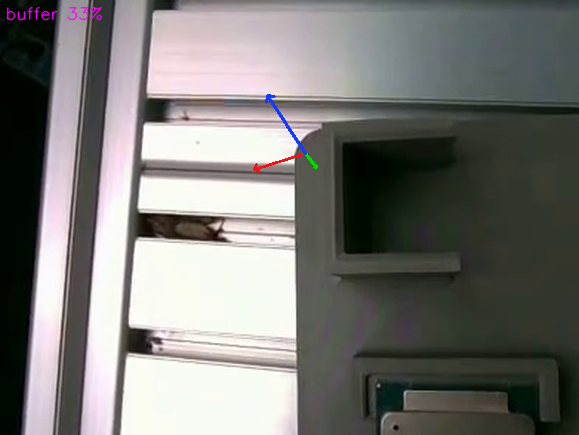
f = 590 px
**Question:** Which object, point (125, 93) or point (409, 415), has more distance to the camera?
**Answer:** point (125, 93)

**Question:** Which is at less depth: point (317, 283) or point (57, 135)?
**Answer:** point (317, 283)

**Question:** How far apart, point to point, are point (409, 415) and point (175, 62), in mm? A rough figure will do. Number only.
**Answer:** 140

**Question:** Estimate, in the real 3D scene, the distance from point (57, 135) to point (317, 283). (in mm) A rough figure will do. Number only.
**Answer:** 108

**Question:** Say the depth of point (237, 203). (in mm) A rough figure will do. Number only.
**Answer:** 199

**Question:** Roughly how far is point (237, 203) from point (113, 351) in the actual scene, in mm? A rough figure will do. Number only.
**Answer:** 66

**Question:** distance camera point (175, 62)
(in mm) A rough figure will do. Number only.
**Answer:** 209

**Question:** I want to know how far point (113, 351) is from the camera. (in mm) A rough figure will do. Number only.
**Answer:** 201

